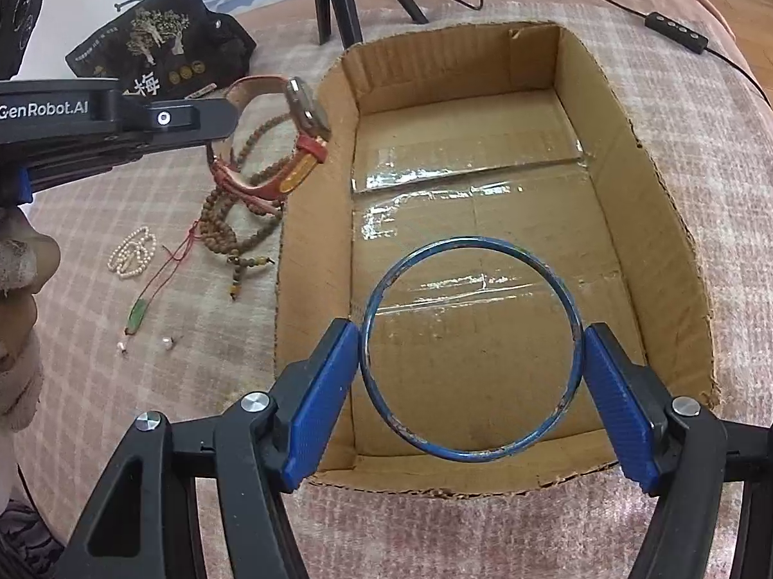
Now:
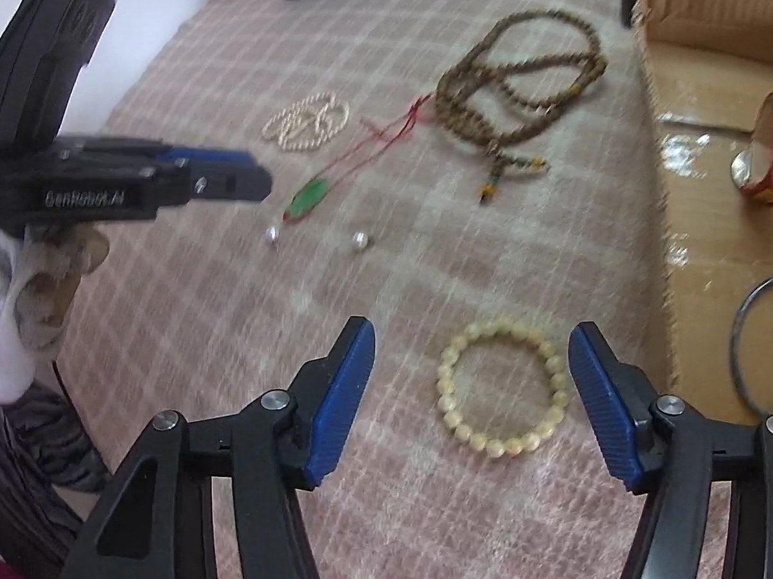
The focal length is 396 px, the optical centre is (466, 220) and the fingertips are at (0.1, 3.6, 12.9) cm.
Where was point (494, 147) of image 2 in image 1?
[234, 255]
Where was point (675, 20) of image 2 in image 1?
[381, 89]
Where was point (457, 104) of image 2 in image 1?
[215, 222]
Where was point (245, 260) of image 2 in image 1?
[111, 368]
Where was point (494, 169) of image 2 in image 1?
[235, 273]
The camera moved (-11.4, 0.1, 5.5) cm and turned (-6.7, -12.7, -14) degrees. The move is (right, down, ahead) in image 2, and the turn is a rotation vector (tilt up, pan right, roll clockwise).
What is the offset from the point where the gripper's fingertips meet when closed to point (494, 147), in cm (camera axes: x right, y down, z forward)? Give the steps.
Same point in image 1: (234, 255)
Lens distortion: too large to triangulate
Depth ≈ 20.6 cm
Right of the camera = (x − centre x) × depth / focal length = (494 − 466) × 20.6 / 396 = 1.5 cm
Down from the camera = (y − centre y) × depth / focal length = (147 − 220) × 20.6 / 396 = -3.8 cm
Offset = (right, down, depth) − fingertips = (1.5, -3.8, 20.6) − (0.1, 3.6, 12.9) = (1.4, -7.4, 7.7) cm
Between the fingers? no
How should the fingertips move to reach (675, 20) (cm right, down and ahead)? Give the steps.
Same point in image 1: (381, 89)
Lens distortion: too large to triangulate
Depth ≈ 21.5 cm
Right of the camera ≈ 14.1 cm
Down from the camera ≈ -13.5 cm
Offset = (right, down, depth) − fingertips = (14.1, -13.5, 21.5) − (0.1, 3.6, 12.9) = (14.0, -17.1, 8.6) cm
Between the fingers? no
